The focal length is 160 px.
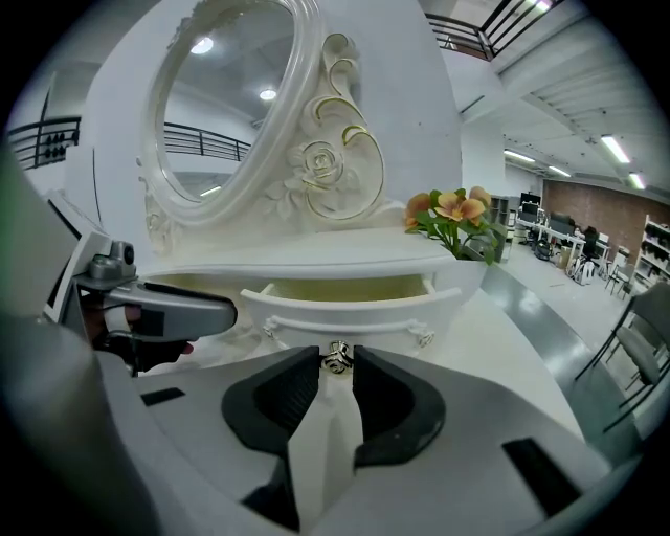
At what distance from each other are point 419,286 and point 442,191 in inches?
7.49

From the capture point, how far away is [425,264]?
4.27 inches

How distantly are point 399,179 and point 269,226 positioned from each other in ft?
0.73

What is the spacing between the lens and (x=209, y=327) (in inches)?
3.90

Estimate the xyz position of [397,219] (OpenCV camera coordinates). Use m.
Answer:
(0.086, -0.070, 0.211)

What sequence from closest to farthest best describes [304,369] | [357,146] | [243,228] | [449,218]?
[304,369] → [449,218] → [357,146] → [243,228]

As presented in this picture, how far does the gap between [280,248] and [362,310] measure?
125 millimetres

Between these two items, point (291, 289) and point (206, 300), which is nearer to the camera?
point (206, 300)

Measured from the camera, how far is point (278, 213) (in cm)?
23.8

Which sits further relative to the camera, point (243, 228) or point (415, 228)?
point (243, 228)

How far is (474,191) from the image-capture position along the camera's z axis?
14.8 centimetres

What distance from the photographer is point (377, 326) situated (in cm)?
10.5

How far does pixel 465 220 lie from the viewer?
134mm

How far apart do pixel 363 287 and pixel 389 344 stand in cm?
5.2

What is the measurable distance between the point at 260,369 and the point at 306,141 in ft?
0.84

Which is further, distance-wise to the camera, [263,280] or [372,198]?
[372,198]

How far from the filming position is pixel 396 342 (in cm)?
11.1

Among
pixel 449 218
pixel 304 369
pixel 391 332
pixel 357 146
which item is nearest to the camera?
pixel 304 369

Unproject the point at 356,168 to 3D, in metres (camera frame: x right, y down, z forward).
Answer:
(0.026, -0.135, 0.190)

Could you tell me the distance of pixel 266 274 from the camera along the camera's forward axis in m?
0.13

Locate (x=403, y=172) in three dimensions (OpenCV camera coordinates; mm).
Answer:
(102, -148, 210)

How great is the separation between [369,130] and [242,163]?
191 mm

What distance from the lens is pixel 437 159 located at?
0.20m
